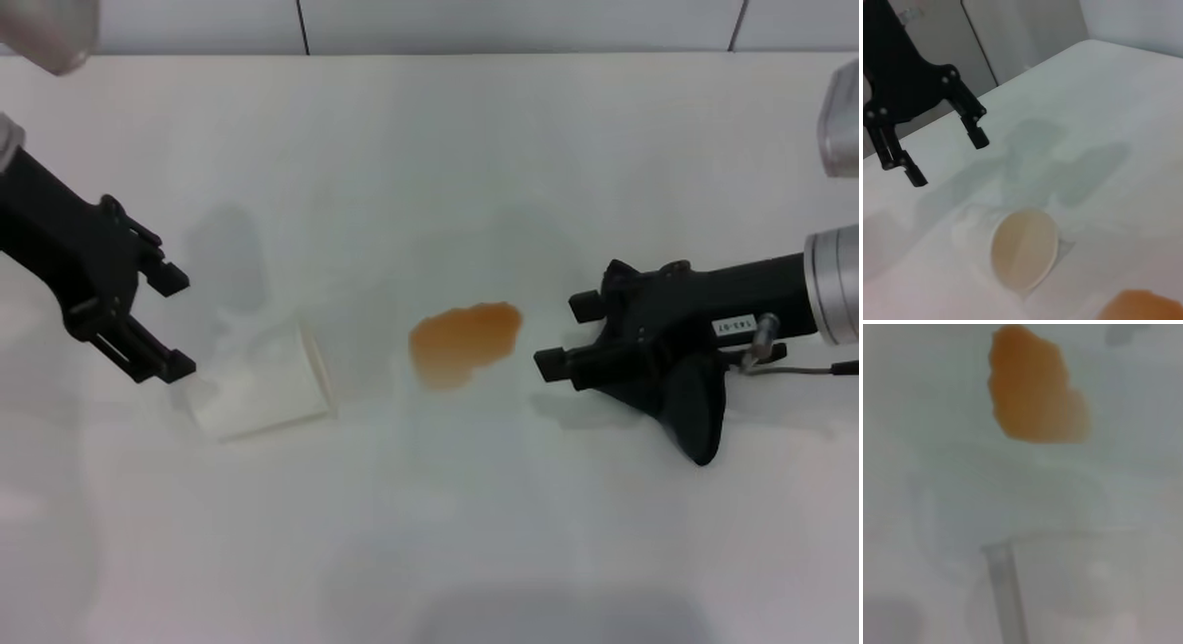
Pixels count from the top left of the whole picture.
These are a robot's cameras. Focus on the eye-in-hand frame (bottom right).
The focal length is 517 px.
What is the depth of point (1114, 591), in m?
0.299
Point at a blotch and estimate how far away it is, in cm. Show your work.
Pixel: (1033, 397)
Endpoints: (988, 383), (1069, 383)
Size in pixels = 1069 - 988 = 81 px
Actual size ~ 5.5 cm
Depth = focal length * actual size / size in pixels = 517 * 5.5 / 81 = 35.1 cm
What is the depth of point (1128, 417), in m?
0.343
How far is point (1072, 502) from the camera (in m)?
0.316
